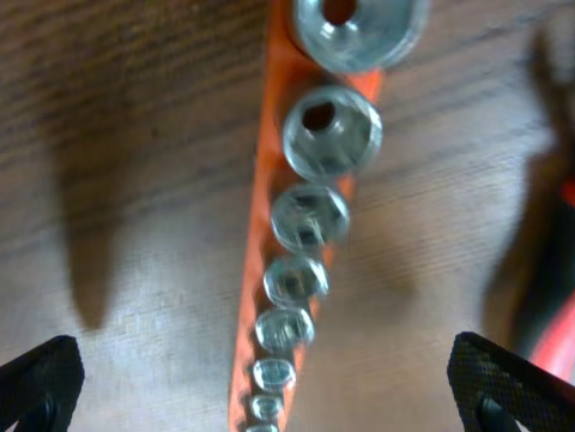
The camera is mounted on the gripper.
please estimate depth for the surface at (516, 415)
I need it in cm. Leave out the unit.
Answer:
7.3
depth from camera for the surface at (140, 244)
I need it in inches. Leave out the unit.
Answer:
3.4
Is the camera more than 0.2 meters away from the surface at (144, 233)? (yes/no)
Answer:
No.
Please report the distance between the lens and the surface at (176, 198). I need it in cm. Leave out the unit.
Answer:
8.0
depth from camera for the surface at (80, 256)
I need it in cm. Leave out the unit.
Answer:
8.6
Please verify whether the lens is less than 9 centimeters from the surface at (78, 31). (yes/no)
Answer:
Yes.
